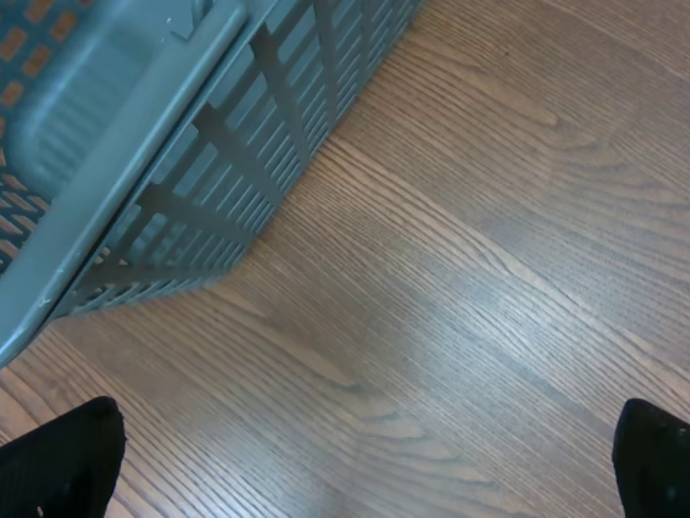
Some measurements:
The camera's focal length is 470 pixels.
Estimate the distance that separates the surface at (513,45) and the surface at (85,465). 442 millimeters
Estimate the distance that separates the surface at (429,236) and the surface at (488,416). 156 millimeters
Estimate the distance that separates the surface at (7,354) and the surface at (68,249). 36 millimeters
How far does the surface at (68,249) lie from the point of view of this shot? 140 millimeters
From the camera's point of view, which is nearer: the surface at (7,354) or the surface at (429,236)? The surface at (7,354)
